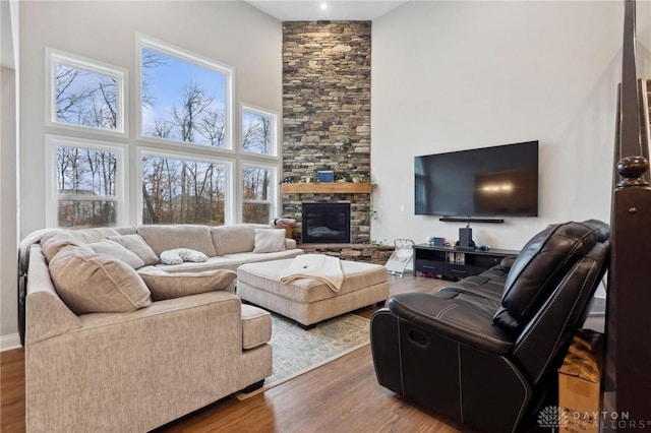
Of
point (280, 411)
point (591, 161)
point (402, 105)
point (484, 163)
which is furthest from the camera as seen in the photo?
point (402, 105)

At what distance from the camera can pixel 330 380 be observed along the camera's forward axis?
196 centimetres

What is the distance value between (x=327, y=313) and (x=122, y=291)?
69.4 inches

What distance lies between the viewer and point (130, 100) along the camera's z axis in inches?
167

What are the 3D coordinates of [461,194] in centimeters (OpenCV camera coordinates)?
(203, -33, 469)

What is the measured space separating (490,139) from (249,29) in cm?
448

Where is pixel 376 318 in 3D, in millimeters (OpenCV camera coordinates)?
(290, 578, 1770)

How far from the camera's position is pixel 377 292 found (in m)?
3.25

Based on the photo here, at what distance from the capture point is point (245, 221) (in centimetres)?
561

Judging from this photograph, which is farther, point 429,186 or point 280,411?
point 429,186

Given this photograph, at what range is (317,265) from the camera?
3094mm

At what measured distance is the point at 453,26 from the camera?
4.98m

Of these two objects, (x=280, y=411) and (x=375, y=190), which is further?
(x=375, y=190)

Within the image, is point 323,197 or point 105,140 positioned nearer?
point 105,140

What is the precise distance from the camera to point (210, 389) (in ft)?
5.22

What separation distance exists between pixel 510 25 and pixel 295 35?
3.68m

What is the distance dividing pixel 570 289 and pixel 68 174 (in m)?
4.92

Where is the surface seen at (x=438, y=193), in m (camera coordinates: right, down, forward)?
(1.79, -0.36, 4.94)

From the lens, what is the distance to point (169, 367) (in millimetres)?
1452

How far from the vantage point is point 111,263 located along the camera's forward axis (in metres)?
1.42

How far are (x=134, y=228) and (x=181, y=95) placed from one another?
2.25 meters

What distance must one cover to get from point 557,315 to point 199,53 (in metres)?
5.58

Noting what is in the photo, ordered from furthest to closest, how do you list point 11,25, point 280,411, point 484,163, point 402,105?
1. point 402,105
2. point 484,163
3. point 11,25
4. point 280,411
